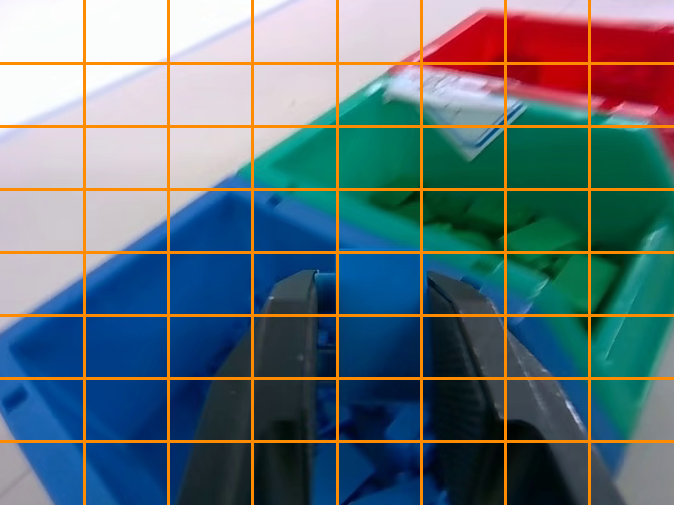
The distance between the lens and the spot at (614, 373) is 14.7 cm.
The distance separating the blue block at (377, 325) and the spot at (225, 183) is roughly 14.0 cm.
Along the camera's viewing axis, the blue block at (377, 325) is 8.5 cm out.
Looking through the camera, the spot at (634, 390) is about 15.4 cm away.
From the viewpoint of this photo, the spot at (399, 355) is 8.4 cm away.
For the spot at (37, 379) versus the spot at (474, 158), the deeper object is the spot at (474, 158).
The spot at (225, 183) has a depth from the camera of 20.4 cm.
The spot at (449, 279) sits 8.8 cm from the camera.
